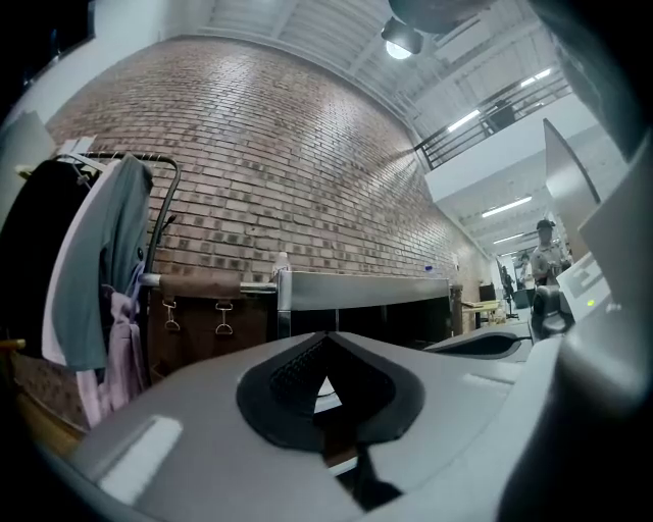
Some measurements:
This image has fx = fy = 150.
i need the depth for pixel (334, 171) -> approximately 113.6 cm
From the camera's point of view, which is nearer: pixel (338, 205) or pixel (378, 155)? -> pixel (338, 205)
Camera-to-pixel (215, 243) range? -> approximately 62.3 cm
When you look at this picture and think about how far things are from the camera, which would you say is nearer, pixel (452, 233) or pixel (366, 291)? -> pixel (366, 291)
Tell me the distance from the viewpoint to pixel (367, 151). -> approximately 153.7 cm
